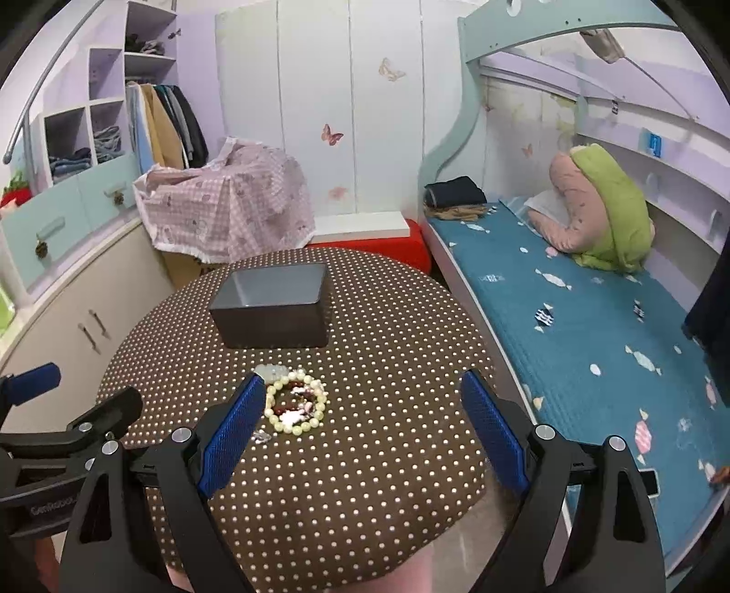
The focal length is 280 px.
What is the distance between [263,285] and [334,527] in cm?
28.5

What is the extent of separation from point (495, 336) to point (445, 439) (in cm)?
62.1

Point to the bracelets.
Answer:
[297,407]

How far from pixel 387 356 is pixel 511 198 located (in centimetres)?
174.7

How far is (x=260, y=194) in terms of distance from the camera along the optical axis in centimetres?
103.6

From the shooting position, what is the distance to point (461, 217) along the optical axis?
1395mm

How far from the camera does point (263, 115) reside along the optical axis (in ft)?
4.216

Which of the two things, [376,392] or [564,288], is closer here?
[376,392]

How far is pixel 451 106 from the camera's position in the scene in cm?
128.6

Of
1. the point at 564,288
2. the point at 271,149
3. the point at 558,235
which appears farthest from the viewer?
the point at 271,149

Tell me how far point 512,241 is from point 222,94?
1.785m

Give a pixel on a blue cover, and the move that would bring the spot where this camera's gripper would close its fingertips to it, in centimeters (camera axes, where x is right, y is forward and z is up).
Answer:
[593, 310], offset (85.0, 63.7, 1.0)

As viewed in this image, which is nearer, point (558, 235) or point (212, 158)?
point (558, 235)

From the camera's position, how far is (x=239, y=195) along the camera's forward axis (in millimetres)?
887

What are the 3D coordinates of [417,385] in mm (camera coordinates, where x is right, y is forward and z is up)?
(63, 294, -88)

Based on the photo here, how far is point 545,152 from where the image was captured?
1.373 m

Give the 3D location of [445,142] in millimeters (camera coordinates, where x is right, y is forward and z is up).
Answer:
(498, 1404, 941)

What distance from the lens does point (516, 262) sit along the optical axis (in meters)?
1.053

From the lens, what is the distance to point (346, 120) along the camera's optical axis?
1.351m
